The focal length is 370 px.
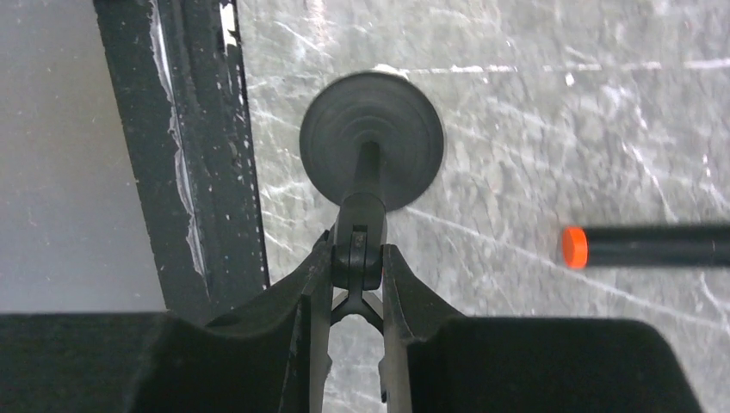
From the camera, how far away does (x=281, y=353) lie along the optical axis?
6.0 centimetres

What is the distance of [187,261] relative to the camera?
0.369 metres

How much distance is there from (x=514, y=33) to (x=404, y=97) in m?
0.092

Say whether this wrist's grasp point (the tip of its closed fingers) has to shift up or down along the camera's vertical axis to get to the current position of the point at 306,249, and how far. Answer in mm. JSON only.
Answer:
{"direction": "down", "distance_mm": 23}

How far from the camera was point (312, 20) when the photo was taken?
0.287m

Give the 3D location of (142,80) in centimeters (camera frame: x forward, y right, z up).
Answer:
(31.6, -19.6, 10.6)

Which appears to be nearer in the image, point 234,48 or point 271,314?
point 271,314

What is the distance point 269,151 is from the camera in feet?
1.069

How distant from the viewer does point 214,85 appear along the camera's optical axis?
31.2 centimetres

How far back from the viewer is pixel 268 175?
1.094ft

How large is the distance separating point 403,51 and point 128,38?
227 millimetres

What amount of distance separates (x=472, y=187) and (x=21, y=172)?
0.430 m

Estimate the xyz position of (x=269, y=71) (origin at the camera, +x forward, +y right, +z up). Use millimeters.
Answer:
(304, -84, 109)

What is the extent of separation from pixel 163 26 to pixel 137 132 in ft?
0.314

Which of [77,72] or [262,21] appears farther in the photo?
[77,72]

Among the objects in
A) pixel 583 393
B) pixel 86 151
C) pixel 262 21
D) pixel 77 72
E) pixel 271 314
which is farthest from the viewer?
pixel 86 151

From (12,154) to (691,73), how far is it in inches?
23.05

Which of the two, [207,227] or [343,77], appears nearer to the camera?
[343,77]

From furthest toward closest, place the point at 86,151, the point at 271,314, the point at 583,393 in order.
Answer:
the point at 86,151
the point at 271,314
the point at 583,393

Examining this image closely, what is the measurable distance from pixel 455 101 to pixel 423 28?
2.34 inches

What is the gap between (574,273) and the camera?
324 mm

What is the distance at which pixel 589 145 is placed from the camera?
0.950 ft

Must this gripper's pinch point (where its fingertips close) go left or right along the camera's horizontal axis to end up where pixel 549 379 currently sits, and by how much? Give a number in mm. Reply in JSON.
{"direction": "right", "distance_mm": 20}

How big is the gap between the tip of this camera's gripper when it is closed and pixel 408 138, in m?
0.161

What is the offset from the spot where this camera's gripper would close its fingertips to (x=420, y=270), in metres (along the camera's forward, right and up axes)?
(0.194, 0.050, -0.042)

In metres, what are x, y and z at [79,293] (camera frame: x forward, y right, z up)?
(0.403, -0.319, -0.097)

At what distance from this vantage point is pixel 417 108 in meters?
0.286
